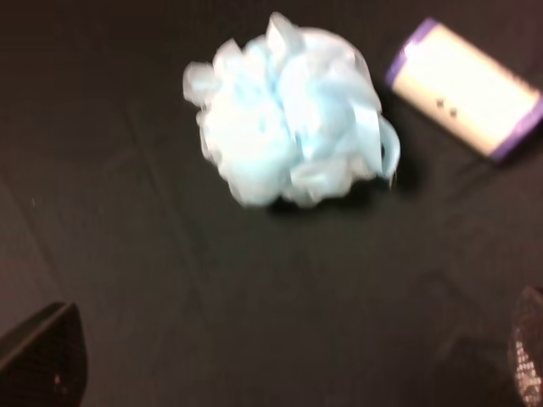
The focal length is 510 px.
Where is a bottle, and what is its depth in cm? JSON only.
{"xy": [465, 87], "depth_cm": 40.1}
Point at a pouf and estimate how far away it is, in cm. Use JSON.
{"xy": [290, 125], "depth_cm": 36.4}
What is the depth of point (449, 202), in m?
0.44
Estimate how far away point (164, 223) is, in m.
0.45
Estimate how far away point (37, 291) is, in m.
0.44
